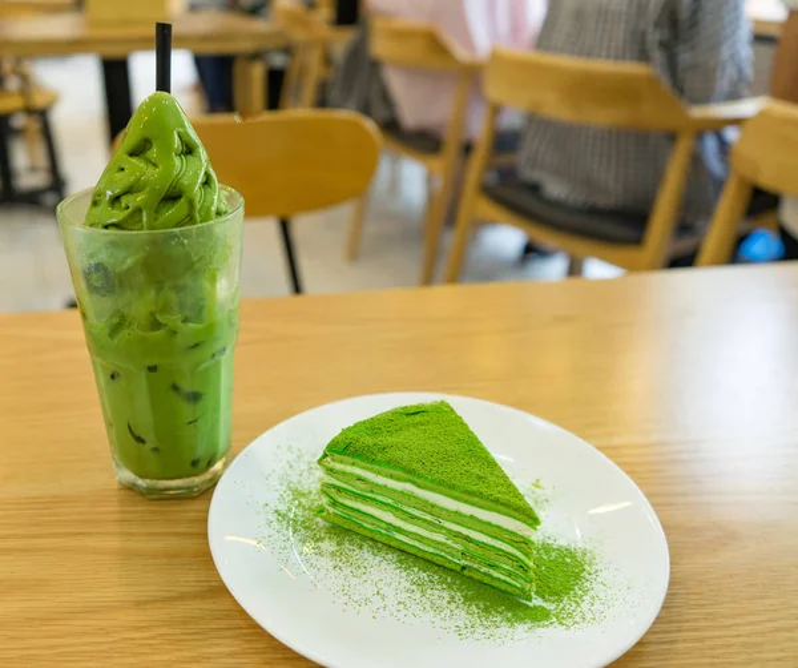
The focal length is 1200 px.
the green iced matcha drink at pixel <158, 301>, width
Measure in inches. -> 3 inches
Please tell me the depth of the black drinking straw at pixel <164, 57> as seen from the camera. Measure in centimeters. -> 55 centimeters from the camera.
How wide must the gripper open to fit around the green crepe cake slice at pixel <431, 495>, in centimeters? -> The green crepe cake slice at pixel <431, 495>: about 6 centimeters.
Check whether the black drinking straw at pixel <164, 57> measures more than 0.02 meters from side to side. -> No.
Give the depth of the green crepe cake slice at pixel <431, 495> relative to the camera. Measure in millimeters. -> It's 555 millimeters away.
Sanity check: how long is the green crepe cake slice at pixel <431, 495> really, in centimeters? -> close to 11 centimeters
